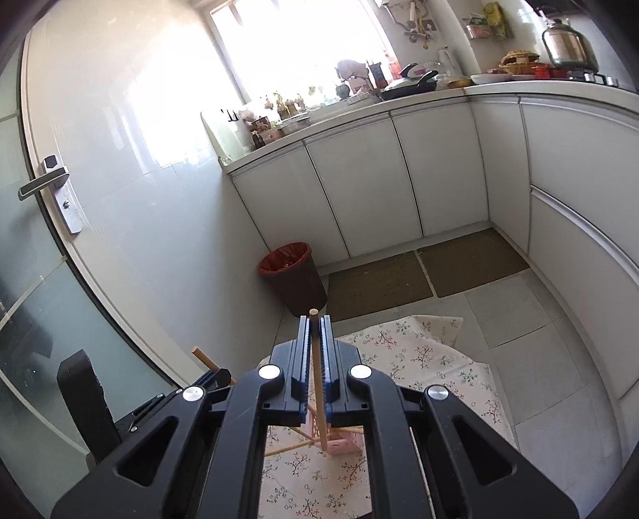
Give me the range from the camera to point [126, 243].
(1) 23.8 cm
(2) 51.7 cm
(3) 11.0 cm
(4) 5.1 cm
2
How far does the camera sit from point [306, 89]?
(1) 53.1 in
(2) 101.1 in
1
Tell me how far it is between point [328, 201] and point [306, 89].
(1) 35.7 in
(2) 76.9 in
1
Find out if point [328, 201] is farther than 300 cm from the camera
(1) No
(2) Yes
1
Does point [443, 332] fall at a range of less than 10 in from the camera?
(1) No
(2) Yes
1
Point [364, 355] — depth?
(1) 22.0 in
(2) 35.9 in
1
